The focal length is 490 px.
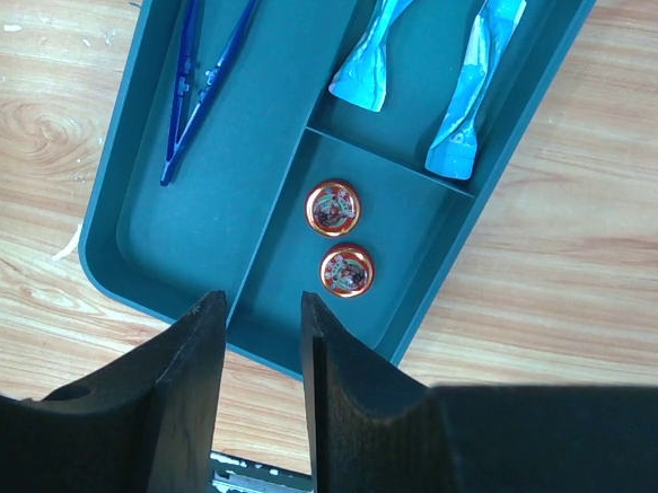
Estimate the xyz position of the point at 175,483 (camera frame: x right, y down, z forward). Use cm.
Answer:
(-2.6, 4.0, 8.1)

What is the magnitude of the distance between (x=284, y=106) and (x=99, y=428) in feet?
0.619

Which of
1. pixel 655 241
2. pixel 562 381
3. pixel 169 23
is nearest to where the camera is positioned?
pixel 169 23

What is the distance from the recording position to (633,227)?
226 mm

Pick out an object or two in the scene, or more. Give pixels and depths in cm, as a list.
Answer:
- teal divided tray [180,232]: 23.8 cm

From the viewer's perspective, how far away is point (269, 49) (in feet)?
0.691

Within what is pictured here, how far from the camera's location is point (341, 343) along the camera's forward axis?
0.102 metres

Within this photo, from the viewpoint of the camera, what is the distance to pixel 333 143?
22.1cm

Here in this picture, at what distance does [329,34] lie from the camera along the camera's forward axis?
0.682ft

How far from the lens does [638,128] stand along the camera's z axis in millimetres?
214

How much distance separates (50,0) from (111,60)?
0.127 feet

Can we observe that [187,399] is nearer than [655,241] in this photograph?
Yes

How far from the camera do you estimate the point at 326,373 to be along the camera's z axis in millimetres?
86

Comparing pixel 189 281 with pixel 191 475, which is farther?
pixel 189 281

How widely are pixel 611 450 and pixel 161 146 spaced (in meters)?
0.225

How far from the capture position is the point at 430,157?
204mm

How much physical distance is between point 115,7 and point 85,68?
0.104 ft

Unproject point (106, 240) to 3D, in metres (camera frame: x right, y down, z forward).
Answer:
(-0.110, -0.003, 0.230)
